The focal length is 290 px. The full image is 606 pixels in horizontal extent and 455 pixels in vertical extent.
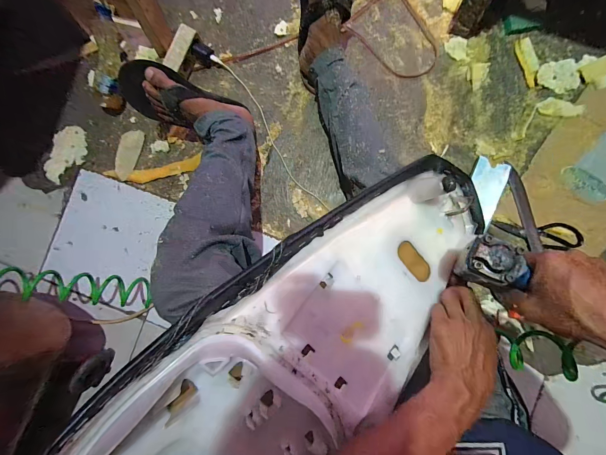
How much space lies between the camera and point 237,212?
473 millimetres

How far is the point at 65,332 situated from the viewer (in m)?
0.559

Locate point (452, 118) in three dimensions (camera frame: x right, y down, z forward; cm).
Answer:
(34.1, -25.0, 67.1)

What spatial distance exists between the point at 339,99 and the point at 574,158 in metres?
0.531

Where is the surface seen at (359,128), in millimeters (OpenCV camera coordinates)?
(108, -191, 564)

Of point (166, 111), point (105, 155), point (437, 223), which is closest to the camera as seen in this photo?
point (437, 223)

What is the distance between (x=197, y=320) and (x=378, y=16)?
0.760 m

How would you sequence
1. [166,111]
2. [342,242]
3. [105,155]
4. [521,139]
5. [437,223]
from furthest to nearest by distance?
[105,155], [521,139], [166,111], [437,223], [342,242]

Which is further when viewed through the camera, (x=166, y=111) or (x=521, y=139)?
(x=521, y=139)

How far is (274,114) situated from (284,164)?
0.123 metres

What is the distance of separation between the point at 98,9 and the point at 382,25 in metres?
0.599

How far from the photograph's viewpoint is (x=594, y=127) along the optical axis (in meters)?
0.636

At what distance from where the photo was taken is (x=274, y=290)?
0.333m

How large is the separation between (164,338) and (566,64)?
92.1 centimetres

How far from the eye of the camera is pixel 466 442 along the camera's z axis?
36.4 cm

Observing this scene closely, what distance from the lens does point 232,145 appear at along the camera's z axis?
1.870 feet

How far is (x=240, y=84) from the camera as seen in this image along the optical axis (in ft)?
2.319

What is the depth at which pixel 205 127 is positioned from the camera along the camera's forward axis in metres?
0.585

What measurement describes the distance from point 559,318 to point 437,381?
0.139 meters

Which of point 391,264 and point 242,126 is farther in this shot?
point 242,126

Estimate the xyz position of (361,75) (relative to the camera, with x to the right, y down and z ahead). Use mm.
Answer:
(139, -358, 694)

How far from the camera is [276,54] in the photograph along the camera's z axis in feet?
2.287
